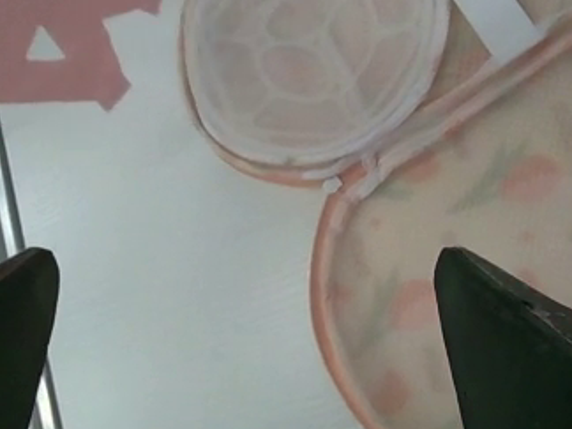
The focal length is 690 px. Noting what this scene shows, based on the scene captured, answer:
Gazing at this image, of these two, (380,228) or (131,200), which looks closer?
(380,228)

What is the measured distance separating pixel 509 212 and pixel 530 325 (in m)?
0.238

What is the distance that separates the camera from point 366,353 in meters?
0.353

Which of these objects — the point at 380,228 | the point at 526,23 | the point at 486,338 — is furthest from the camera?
the point at 380,228

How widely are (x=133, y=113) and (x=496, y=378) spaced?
1.149ft

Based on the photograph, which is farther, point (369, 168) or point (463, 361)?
point (369, 168)

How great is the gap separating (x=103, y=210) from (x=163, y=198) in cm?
4.6

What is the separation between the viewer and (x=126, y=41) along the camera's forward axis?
17.21 inches

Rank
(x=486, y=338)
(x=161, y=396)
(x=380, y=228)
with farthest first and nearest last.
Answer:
(x=161, y=396) → (x=380, y=228) → (x=486, y=338)

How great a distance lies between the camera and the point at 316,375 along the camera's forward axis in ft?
1.195

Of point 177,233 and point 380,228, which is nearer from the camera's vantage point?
point 380,228

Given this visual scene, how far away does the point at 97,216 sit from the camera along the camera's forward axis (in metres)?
0.434

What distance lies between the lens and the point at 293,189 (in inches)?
14.87

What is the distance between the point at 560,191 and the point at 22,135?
345 mm

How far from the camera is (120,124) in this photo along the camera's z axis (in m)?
0.433

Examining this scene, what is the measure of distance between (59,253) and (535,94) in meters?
0.302

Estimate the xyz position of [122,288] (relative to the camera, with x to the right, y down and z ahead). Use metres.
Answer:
(-0.099, 0.045, 0.421)

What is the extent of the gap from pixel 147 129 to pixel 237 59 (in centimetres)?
7.8

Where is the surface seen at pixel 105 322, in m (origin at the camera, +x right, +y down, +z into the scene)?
(-0.111, 0.066, 0.425)

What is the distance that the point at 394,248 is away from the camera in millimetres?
352

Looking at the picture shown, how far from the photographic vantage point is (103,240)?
1.414ft

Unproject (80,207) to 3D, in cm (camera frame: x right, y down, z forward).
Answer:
(-13.2, -0.5, 44.1)

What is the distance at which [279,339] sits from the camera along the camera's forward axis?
14.73 inches
